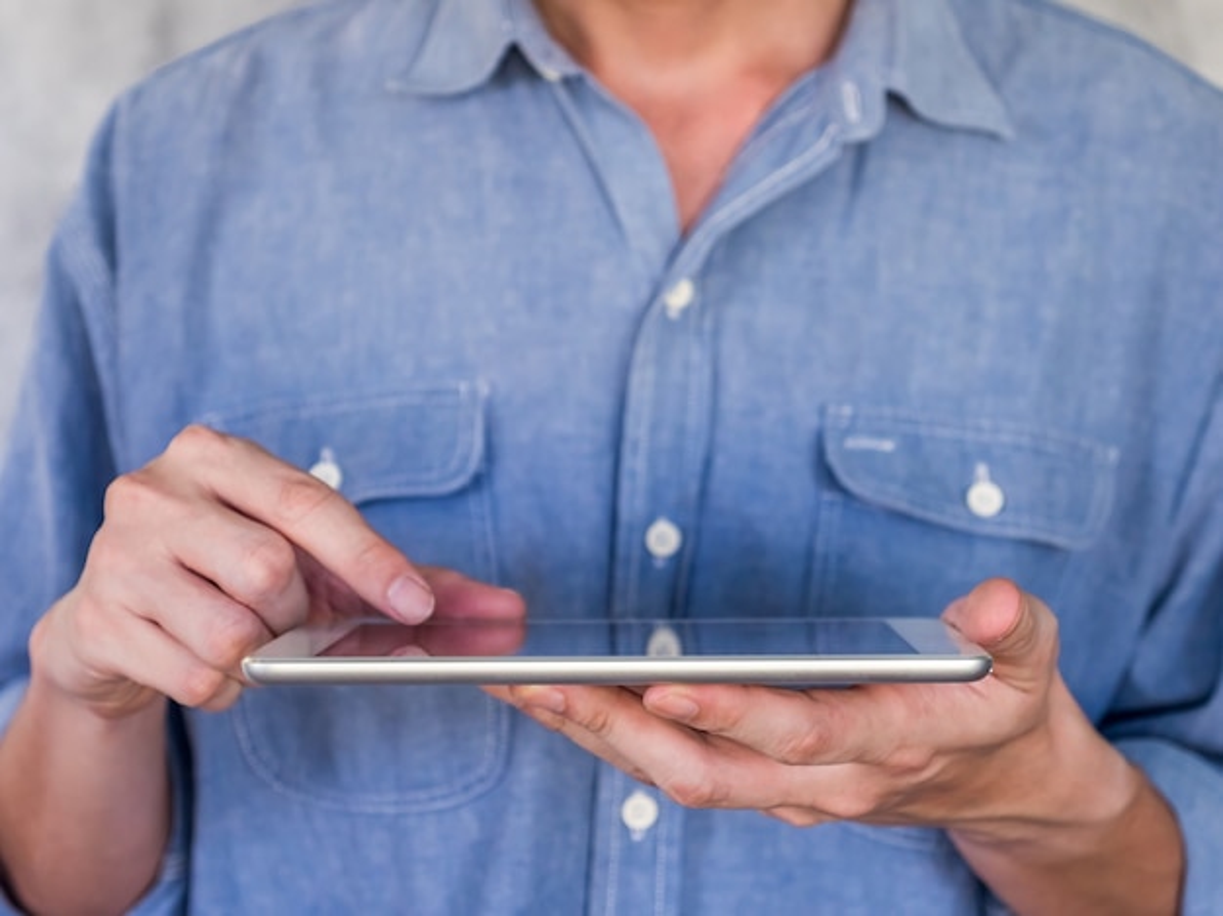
the chest pocket at (428, 526) further than 70 cm from cam
Yes
the tablet further than 100 cm from cam
No
the pocket flap at (975, 473) further than 150 cm from cam
No
the spot at (606, 309) further than 60 cm from cam
Yes
the spot at (596, 672) further than 100 cm from cam
No
the spot at (168, 213) further than 200 cm from cam
No
